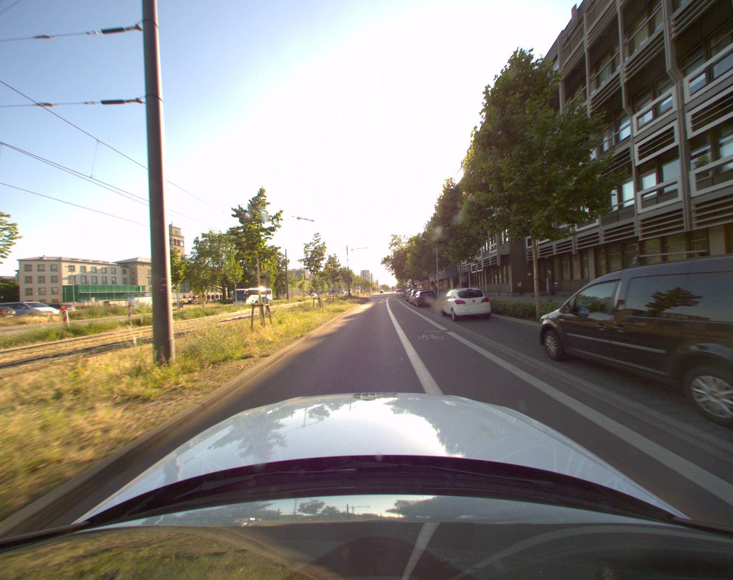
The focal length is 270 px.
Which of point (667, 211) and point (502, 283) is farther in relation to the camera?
point (502, 283)

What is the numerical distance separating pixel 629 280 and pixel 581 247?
1869 cm

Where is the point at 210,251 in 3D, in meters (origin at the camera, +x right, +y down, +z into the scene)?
(-43.46, -9.91, 74.04)

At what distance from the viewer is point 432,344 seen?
25.4 ft

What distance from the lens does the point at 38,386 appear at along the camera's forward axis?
173 inches

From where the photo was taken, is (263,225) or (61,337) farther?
(61,337)

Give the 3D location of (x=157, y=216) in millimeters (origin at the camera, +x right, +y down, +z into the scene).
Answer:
(-4468, -1469, 5722)

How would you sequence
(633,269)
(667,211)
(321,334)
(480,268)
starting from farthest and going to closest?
(480,268) > (667,211) > (321,334) > (633,269)

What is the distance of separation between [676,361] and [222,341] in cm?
785

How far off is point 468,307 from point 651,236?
410 inches

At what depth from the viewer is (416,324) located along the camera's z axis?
1236cm

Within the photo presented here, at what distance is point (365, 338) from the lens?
30.0 ft

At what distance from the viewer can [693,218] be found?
12737mm

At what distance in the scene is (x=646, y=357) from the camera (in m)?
3.64

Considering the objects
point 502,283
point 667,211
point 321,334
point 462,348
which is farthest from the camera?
point 502,283

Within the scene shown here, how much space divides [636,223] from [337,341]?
55.9ft

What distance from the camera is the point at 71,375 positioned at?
16.6 feet

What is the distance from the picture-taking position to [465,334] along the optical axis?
9137 mm

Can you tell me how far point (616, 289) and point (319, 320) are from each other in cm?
1234

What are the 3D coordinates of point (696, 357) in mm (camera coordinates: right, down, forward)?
(3889, 815, 3287)

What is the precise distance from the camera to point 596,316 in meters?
4.48

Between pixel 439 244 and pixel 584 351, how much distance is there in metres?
17.3
